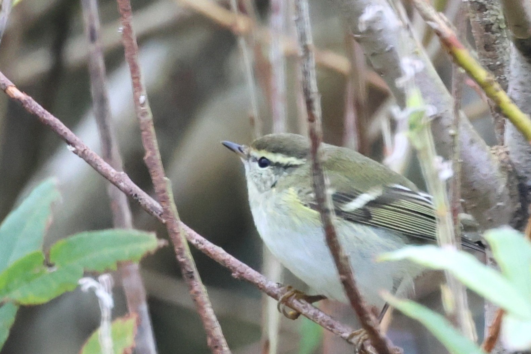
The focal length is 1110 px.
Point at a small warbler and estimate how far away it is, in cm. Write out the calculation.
Pixel: (354, 206)
Edge pixels: (221, 142), (481, 249)
Apparent size = √((481 - 221)² + (249 - 142)²) = 281 px
Actual size ≈ 9.0 cm
Distance from the camera = focal length × actual size / apparent size = 1110 × 9.0 / 281 = 35.6 cm
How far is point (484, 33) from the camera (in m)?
0.28
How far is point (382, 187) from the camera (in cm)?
36.7
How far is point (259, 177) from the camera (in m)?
0.37
